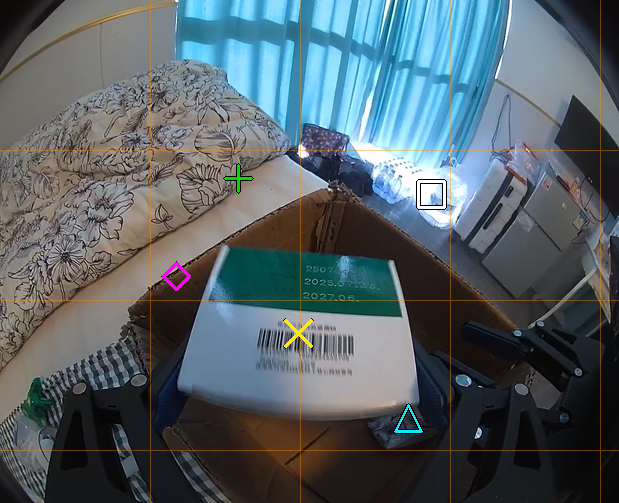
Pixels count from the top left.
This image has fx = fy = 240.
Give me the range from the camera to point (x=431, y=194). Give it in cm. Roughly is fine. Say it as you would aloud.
one hundred thirty-five centimetres

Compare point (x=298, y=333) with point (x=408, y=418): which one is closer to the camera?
point (x=298, y=333)

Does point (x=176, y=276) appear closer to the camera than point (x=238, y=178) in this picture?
yes

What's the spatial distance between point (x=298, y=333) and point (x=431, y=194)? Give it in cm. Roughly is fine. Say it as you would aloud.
one hundred sixty centimetres

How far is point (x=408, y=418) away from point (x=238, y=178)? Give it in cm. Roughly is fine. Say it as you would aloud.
forty-six centimetres

